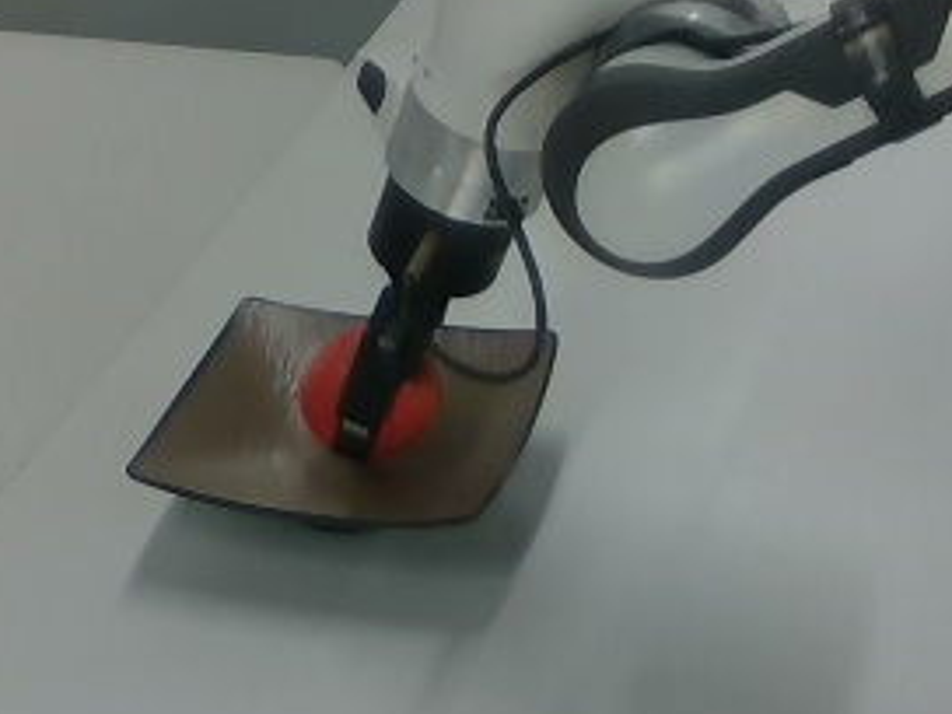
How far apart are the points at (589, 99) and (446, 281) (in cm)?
18.4
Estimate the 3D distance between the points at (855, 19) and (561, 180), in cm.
14.8
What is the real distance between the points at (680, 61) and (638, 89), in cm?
3.1
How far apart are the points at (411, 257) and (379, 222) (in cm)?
2.8
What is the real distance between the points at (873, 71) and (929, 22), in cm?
3.0
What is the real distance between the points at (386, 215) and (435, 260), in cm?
3.6
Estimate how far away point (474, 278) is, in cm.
113.1
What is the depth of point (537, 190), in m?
1.095
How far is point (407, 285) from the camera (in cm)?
113.2
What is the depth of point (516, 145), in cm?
106.5
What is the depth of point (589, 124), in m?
0.957
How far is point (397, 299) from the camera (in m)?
1.140
